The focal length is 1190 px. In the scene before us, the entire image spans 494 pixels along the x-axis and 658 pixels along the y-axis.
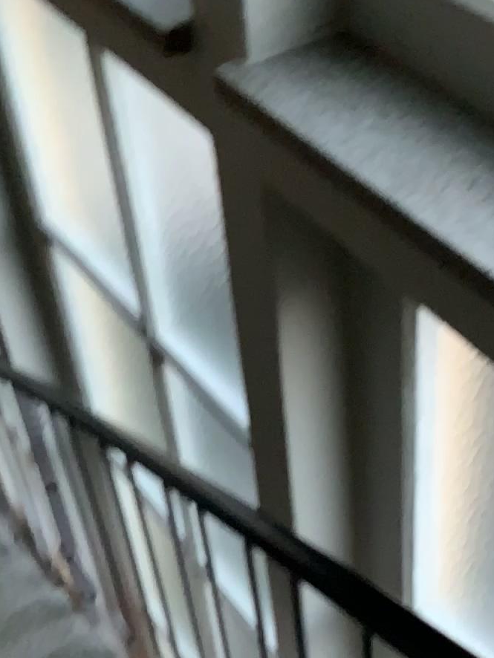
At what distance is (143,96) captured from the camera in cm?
254

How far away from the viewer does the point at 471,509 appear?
204cm

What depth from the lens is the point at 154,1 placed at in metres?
1.76

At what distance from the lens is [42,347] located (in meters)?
3.70

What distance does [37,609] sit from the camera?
354 centimetres

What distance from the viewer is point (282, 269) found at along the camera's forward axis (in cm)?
180

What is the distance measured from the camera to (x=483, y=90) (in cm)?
140

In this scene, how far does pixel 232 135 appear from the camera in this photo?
68.4 inches

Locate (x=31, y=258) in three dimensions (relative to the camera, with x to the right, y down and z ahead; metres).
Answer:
(-0.62, -0.20, 3.51)

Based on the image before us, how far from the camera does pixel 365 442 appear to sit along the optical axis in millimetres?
2146
